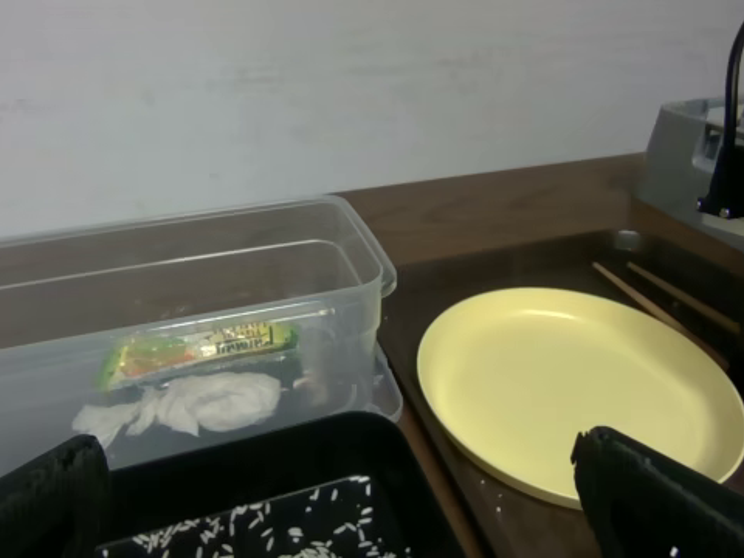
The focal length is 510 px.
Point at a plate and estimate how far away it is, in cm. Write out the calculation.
Pixel: (547, 363)
Edge pixels: (437, 418), (717, 366)
Span in pixels = √((717 − 437)² + (418 − 366)²) = 285 px
Real span ≈ 17.6 cm
Distance = focal length × real span ÷ span in pixels = 510 × 17.6 ÷ 285 = 31.5 cm
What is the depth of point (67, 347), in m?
0.226
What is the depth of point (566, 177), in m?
0.638
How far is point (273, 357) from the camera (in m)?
0.268
